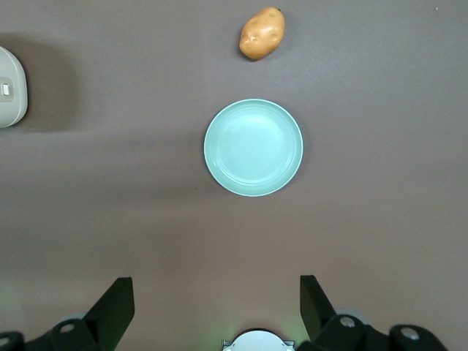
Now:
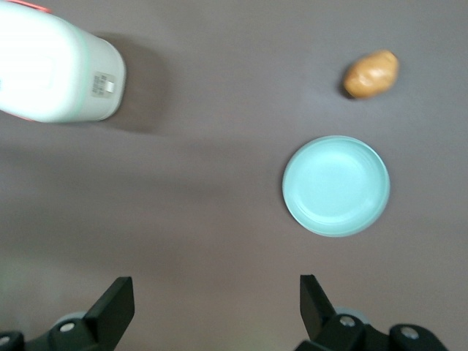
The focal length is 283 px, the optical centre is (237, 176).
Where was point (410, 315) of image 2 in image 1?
[349, 253]
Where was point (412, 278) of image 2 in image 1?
[344, 220]
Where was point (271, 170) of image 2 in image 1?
[193, 144]
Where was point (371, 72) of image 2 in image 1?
[260, 31]
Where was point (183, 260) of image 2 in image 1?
[131, 247]
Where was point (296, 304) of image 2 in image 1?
[246, 266]
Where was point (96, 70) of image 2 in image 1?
out of view
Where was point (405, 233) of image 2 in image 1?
[329, 179]
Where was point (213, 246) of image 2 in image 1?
[156, 228]
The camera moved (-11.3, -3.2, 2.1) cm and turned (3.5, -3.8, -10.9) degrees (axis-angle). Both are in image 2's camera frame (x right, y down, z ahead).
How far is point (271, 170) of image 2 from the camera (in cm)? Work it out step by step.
Same point in image 1: (193, 144)
Lens distortion: small
Corrected for the turn = (193, 144) rotated by (-3.5, 3.8, 10.9) degrees = (217, 156)
Disparity in x = 217 - 271 = -54 px
Pixels from centre = 217 - 237 = -20 px
Depth = (focal length · move right - pixels from centre · move ahead) / disparity = (283 · (-11.3) - (-20) · 2.1) / (-54) = (-3197.9 - (-42)) / (-54) = -3155.9 / (-54) = 58.4 cm
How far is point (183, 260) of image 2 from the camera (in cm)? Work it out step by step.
Same point in image 1: (131, 247)
Lens distortion: small
Corrected for the turn = (131, 247) rotated by (-3.5, 3.8, 10.9) degrees = (137, 244)
Disparity in x = 137 - 183 = -46 px
Pixels from centre = 137 - 237 = -100 px
Depth = (focal length · move right - pixels from centre · move ahead) / disparity = (283 · (-11.3) - (-100) · 2.1) / (-46) = (-3197.9 - (-210)) / (-46) = -2987.9 / (-46) = 65.0 cm
